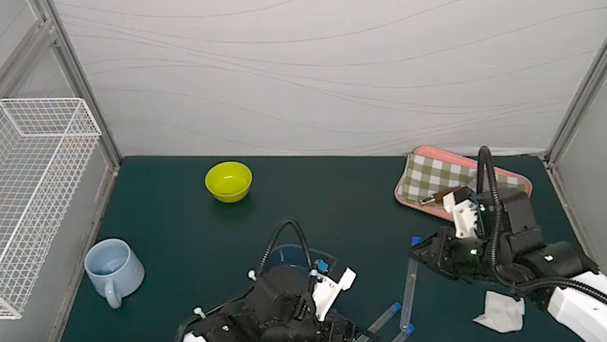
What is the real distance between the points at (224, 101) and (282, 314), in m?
0.68
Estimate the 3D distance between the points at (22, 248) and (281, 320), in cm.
35.6
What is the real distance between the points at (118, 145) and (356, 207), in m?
0.65
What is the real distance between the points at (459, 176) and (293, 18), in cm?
57.2
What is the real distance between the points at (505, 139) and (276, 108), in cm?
61.7
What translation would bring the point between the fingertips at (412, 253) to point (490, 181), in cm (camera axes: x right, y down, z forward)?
6.3, -11.6, -19.2
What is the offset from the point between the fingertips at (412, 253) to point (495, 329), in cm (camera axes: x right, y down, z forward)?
19.1, 16.7, 12.3
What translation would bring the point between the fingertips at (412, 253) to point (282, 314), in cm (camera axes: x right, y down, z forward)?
-21.3, 6.1, -18.0
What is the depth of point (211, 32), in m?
1.00
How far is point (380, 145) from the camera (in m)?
1.22
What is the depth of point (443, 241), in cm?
69.6
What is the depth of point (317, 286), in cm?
69.9
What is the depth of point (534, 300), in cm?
57.3
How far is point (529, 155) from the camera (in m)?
1.27
